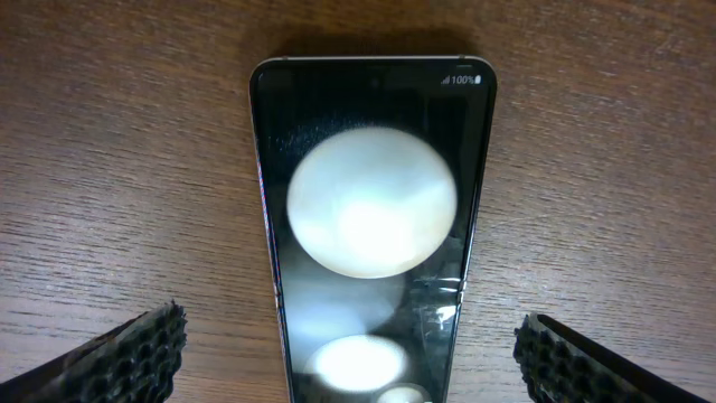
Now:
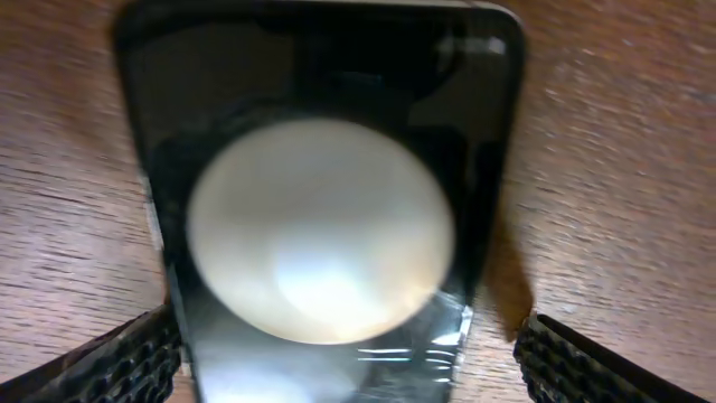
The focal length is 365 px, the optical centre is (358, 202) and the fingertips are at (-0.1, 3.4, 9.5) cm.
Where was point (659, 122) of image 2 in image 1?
[587, 119]
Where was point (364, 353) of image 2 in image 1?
[399, 284]
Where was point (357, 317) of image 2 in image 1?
[398, 254]
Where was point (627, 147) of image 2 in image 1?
[567, 135]
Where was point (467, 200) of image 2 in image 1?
[465, 175]
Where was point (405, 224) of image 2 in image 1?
[427, 190]
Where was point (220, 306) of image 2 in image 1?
[302, 252]
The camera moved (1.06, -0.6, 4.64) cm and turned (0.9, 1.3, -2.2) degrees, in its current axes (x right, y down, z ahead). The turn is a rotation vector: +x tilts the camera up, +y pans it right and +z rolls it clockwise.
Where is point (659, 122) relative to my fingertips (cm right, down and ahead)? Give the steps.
In image 1: (587, 119)
Lens distortion: small
With the camera's turn undone = (587, 119) rotated by (-0.9, -1.3, 2.2) degrees = (578, 135)
Disparity in x = 578 − 659 = -81 px
Pixels from centre = 578 − 358 = 220 px
Depth = (focal length × move right − pixels from centre × move ahead) / disparity = (365 × 1.06 − 220 × 4.64) / (-81) = (386.9 − 1020.8) / (-81) = -633.9 / (-81) = 7.8 cm
Right of the camera = (x − centre x) × depth / focal length = (659 − 358) × 7.8 / 365 = 6.4 cm
Down from the camera = (y − centre y) × depth / focal length = (122 − 202) × 7.8 / 365 = -1.7 cm
Offset = (right, down, depth) − fingertips = (6.4, -1.7, 7.8) − (-0.1, 3.4, 9.5) = (6.5, -5.1, -1.7) cm
If I closed now, would that point be between the fingertips? no
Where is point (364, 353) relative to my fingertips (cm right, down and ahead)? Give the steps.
In image 1: (399, 284)
Lens distortion: small
With the camera's turn undone = (399, 284) rotated by (-0.9, -1.3, 2.2) degrees = (387, 291)
Disparity in y = 291 − 353 = -62 px
Pixels from centre = 291 − 202 = 89 px
Depth = (focal length × move down − pixels from centre × move ahead) / disparity = (365 × (-0.6) − 89 × 4.64) / (-62) = (-219 − 412.96) / (-62) = -631.96 / (-62) = 10.2 cm
Right of the camera = (x − centre x) × depth / focal length = (364 − 358) × 10.2 / 365 = 0.2 cm
Down from the camera = (y − centre y) × depth / focal length = (353 − 202) × 10.2 / 365 = 4.2 cm
Offset = (right, down, depth) − fingertips = (0.2, 4.2, 10.2) − (-0.1, 3.4, 9.5) = (0.3, 0.8, 0.7) cm
If I closed now, would that point be between the fingertips? maybe
